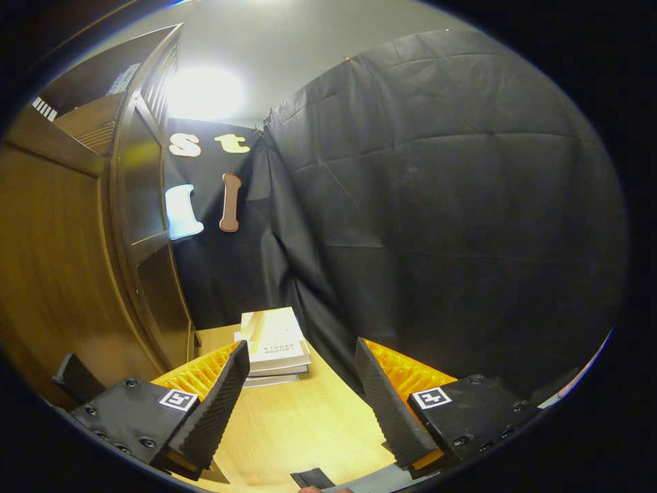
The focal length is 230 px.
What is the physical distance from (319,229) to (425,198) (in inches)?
19.01

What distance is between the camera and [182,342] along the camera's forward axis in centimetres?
38.7

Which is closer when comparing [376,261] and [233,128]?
[376,261]

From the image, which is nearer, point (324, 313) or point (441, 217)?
point (441, 217)

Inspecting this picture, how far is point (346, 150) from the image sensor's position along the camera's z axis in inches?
29.12

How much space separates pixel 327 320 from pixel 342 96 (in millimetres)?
1180

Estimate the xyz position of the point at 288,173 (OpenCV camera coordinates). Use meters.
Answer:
(-0.204, -0.442, 1.093)

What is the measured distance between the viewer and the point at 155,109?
280 mm

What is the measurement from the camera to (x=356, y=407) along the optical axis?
364 mm

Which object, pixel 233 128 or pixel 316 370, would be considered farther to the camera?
pixel 233 128

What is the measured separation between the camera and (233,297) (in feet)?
2.931

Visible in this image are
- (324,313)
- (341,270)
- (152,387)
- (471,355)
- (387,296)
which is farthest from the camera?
(324,313)

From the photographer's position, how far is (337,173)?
0.787 metres

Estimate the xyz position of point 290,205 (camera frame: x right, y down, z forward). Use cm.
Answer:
(-19.6, -24.3, 111.7)

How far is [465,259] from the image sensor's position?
1.611 ft

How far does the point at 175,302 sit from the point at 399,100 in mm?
933

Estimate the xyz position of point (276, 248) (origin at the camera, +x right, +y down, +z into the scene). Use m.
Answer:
(-0.279, 0.010, 1.160)

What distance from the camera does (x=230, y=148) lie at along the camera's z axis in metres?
1.056

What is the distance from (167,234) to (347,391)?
65.7cm

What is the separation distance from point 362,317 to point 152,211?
0.790 meters

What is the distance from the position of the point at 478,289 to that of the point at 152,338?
0.709 meters

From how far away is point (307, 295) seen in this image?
1.138 metres

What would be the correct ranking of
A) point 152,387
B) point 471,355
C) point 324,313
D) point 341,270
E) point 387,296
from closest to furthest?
1. point 152,387
2. point 471,355
3. point 387,296
4. point 341,270
5. point 324,313
